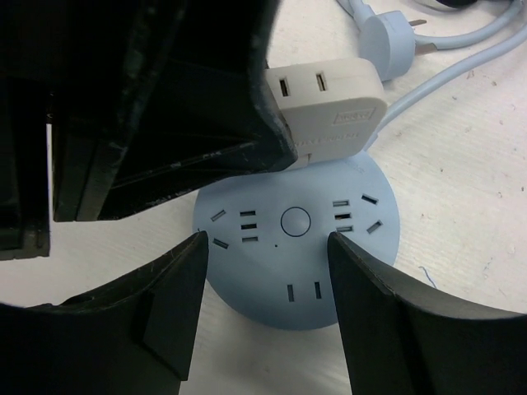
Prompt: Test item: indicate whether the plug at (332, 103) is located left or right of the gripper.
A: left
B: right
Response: B

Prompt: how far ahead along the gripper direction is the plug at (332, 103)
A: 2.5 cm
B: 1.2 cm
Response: B

